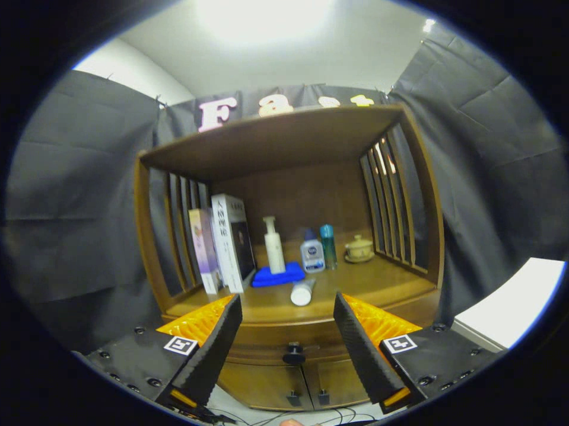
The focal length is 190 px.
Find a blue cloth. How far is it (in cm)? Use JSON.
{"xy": [266, 279], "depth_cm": 46.5}
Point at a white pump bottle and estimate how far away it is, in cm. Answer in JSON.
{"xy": [274, 249], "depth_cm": 52.6}
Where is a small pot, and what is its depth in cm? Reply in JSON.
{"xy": [361, 246], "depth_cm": 51.6}
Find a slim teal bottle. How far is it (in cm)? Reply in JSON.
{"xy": [326, 229], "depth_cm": 52.2}
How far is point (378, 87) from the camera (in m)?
1.365
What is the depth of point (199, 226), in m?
0.425
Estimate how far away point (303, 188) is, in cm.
62.6
